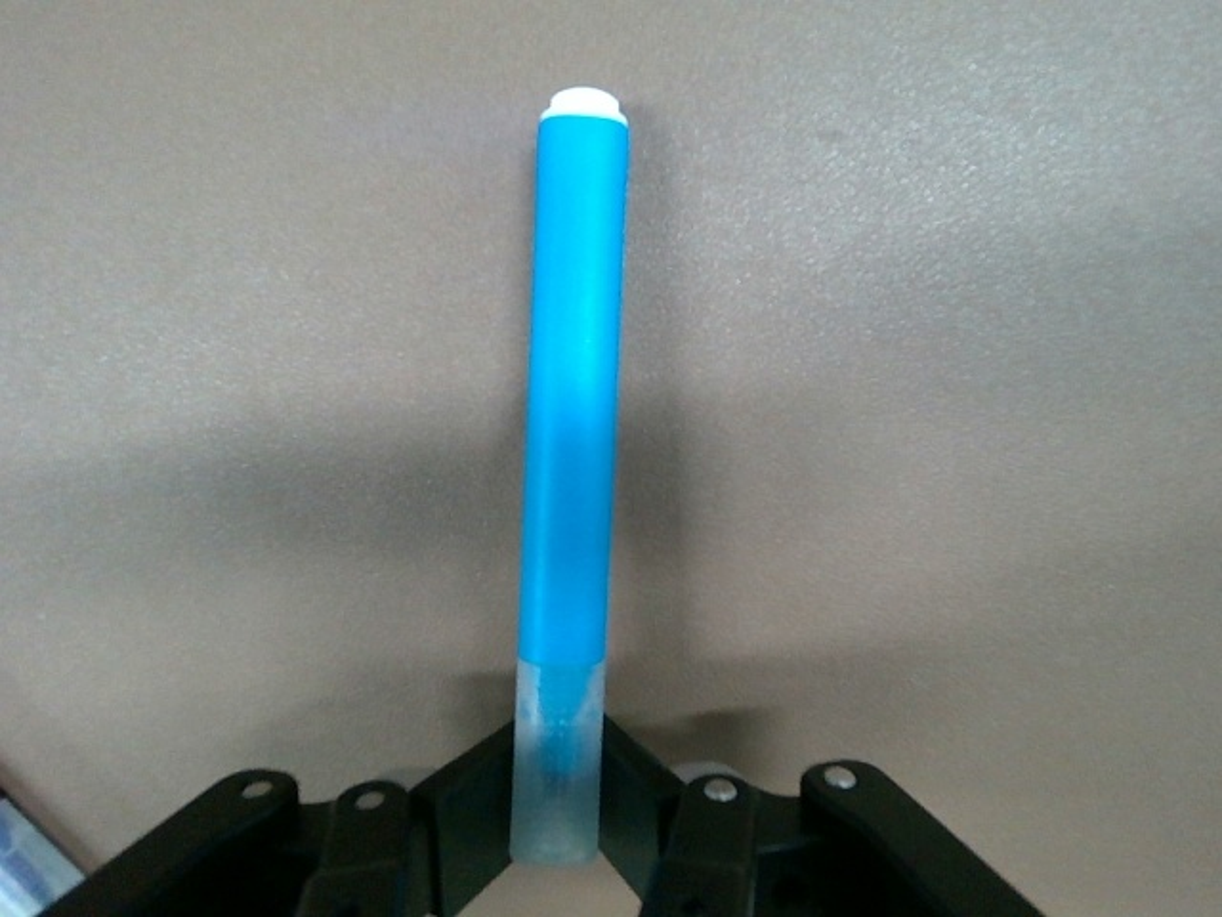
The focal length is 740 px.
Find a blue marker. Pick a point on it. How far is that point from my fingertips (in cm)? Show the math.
Where the fingertips would meet: at (566, 730), depth ~ 16.4 cm
Blue marker: at (583, 128), depth ~ 11.3 cm
Ahead = object depth - fingertip depth = 11.3 - 16.4 = -5.1 cm
Right of the fingertips ~ 0.6 cm
Down from the fingertips ~ -11.1 cm
Straight-line distance = sqrt(ahead**2 + right**2 + down**2) = sqrt((-5.1)**2 + 0.6**2 + (-11.1)**2) = 12.2 cm
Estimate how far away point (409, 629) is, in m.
0.16
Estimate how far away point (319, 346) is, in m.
0.15
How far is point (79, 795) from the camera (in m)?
0.17
